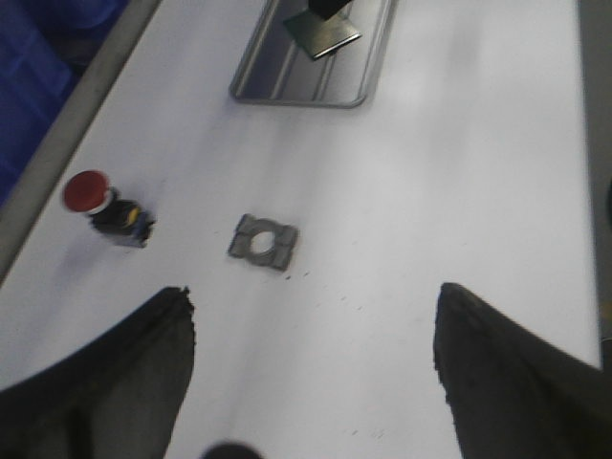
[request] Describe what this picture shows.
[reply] A tilted wrist-camera view of a white tabletop with a small grey block with a round centre, a dark bottle with a red cap, and a grey compartmented holder near the top, with dark gripper fingers at the bottom.
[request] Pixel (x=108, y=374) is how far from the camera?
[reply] 7.6 centimetres
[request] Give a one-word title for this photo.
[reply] Tabletop
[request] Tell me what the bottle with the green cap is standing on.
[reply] The cap is red; it's on a white table.
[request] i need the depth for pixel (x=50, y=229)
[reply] 45.8 centimetres
